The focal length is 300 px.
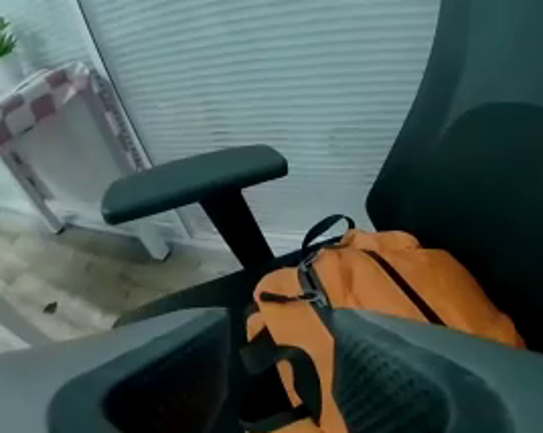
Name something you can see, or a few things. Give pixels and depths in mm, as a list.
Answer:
- orange bag (400,278): 282 mm

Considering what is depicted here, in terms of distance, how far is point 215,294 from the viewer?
449mm

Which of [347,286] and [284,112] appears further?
[284,112]

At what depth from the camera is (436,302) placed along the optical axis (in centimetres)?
26.7

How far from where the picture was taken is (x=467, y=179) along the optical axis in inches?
13.82

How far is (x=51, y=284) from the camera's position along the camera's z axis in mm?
1198

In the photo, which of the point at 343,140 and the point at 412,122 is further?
the point at 343,140

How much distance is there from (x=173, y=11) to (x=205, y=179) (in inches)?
17.53

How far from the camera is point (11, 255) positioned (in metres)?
1.38

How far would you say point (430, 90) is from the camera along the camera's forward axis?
37.5 cm

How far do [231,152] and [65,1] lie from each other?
666mm

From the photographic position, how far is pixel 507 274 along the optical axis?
0.32 metres

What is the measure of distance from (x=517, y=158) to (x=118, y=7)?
32.48 inches

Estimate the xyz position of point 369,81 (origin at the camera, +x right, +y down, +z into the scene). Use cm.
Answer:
(19.8, -26.6, 55.3)

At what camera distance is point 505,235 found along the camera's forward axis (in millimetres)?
316

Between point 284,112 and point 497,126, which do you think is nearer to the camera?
point 497,126

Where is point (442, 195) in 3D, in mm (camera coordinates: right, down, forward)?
(233, -23, 384)

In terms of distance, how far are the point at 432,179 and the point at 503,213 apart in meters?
0.11
